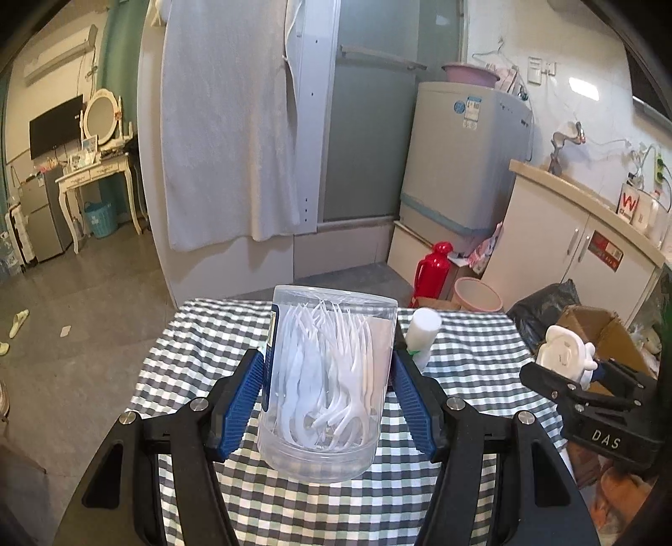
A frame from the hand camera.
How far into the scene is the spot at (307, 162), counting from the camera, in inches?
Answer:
Approx. 39.6 inches
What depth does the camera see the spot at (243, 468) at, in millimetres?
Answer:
Approx. 192 millimetres
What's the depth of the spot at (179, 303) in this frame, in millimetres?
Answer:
Approx. 1074 millimetres
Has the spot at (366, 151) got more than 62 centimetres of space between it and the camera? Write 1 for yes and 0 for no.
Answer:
1
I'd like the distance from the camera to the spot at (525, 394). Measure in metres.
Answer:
Approx. 0.266 metres
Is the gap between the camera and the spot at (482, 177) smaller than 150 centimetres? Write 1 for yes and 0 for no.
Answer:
1
